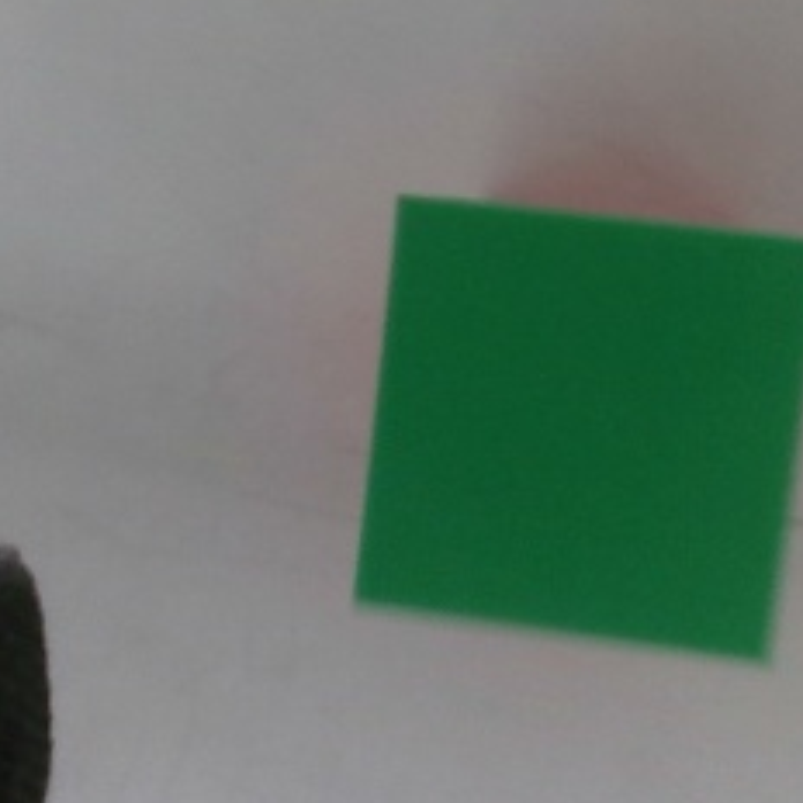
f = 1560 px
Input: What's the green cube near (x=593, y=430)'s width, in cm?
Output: 4.9
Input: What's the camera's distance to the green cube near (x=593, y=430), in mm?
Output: 182
